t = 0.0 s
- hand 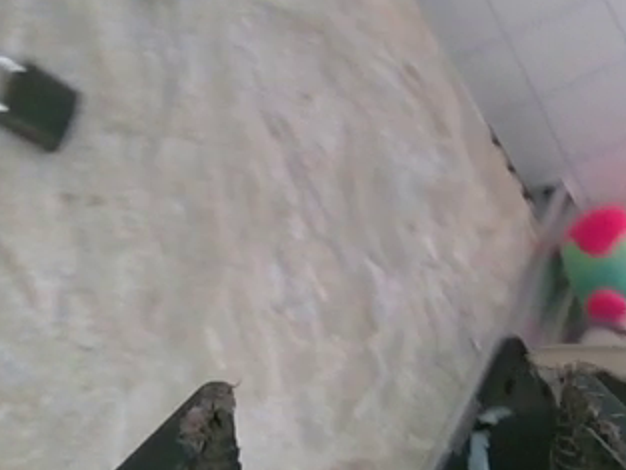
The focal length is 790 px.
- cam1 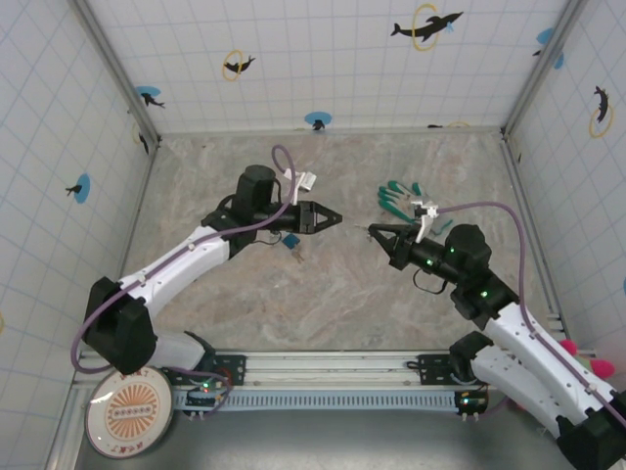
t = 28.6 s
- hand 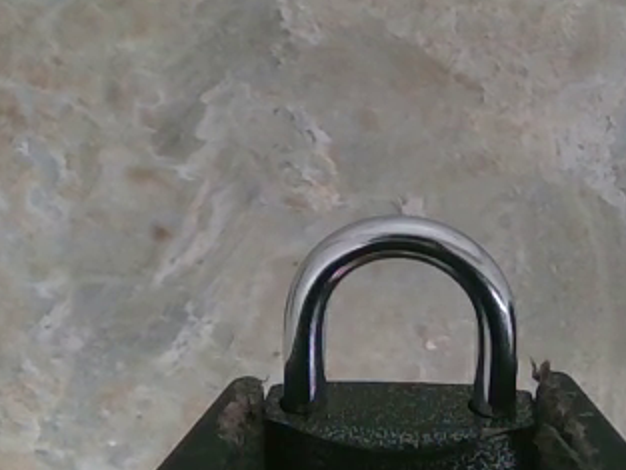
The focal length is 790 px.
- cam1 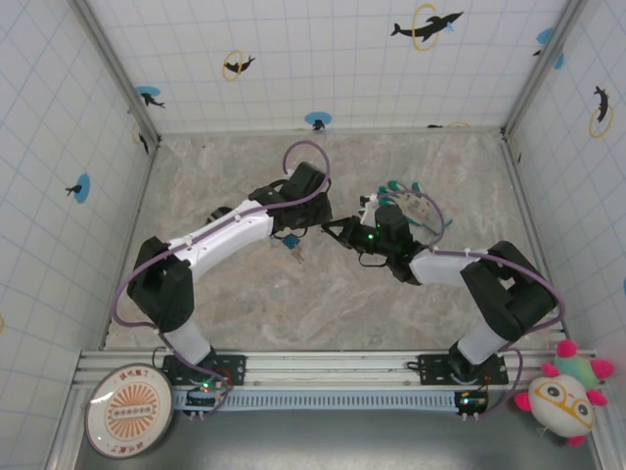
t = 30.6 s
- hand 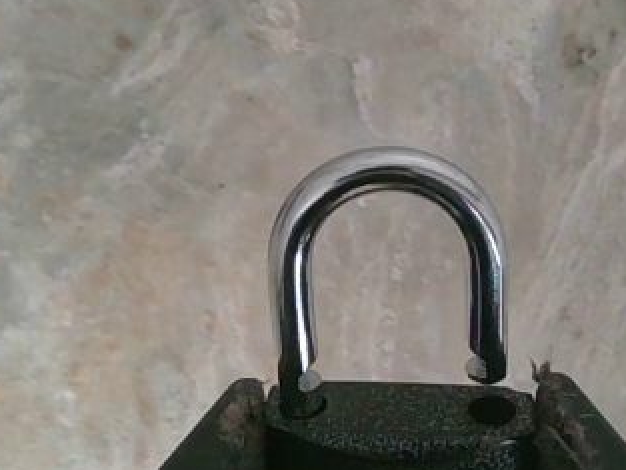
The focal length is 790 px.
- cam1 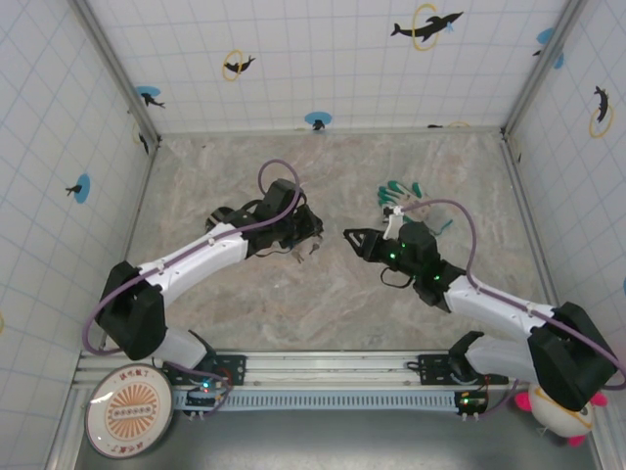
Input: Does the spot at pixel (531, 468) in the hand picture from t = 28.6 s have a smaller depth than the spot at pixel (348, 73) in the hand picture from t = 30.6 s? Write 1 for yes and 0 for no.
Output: 1
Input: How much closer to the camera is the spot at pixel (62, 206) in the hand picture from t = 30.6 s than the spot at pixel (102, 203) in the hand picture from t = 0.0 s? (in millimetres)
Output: 151 mm.
